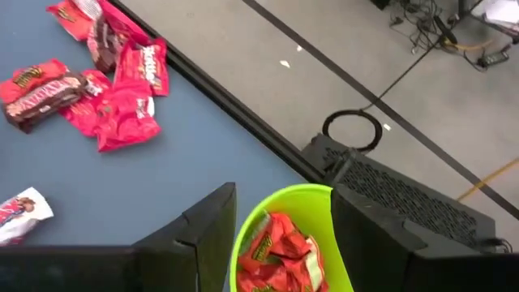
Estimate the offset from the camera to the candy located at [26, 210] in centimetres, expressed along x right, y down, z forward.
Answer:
(-22.8, 6.1, 25.2)
